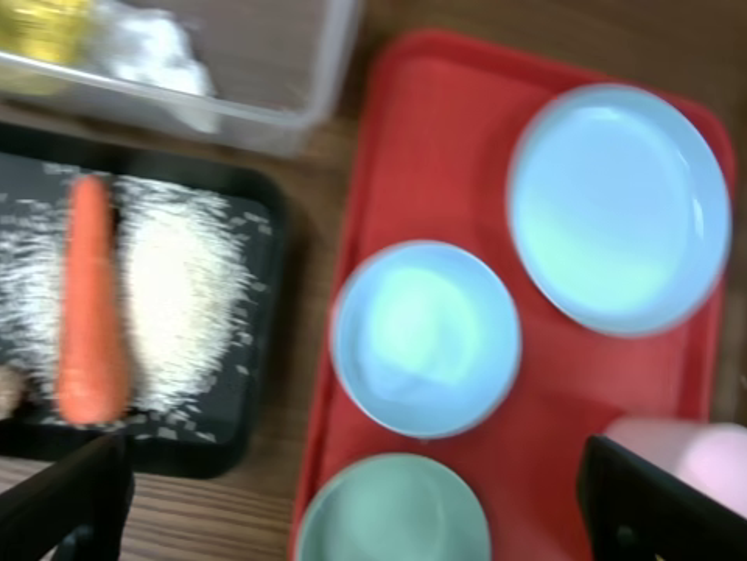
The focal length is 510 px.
- If the camera were rotated 180 degrees about its viewing axis, would the carrot appear to the left of the gripper? Format: JSON
- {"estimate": "no"}
- Looking at a transparency of this image from the side where it reads correctly, is the carrot to the right or left? Format: JSON
- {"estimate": "left"}
